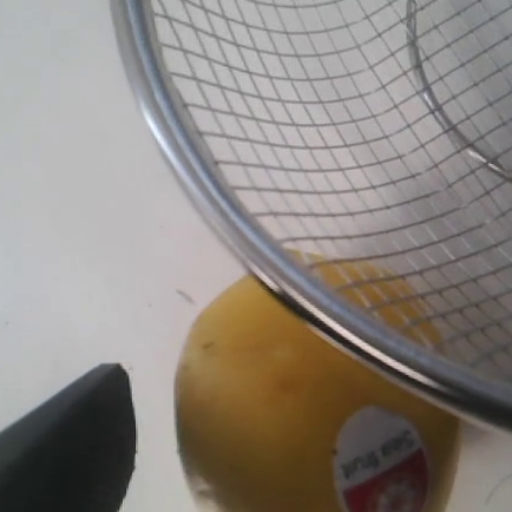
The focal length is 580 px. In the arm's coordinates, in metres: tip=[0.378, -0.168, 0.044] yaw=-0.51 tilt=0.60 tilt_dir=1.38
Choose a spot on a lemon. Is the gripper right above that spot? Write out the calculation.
Lemon: at (290, 453)
Going straight down, the gripper lands at: (330, 404)
Error right in the picture ≈ 0.000 m
Error up in the picture ≈ -0.006 m
Picture right, in the arm's axes = (cos(yaw), sin(yaw)) = (cos(-0.51), sin(-0.51)) = (0.873, -0.488)
Picture up, in the arm's axes = (-sin(yaw), cos(yaw)) = (0.488, 0.873)
Move = error right × picture right + error up × picture up = 0.000 × (0.873, -0.488) + (-0.006) × (0.488, 0.873) = (-0.003, -0.005) m
Goal = tip + move = (0.378, -0.168) + (-0.003, -0.005) = (0.375, -0.173) m
Distance to move = √((-0.003)² + (-0.005)²) = 0.006 m
Lined up (within 0.02 m)? 0.006 < 0.02, so yes
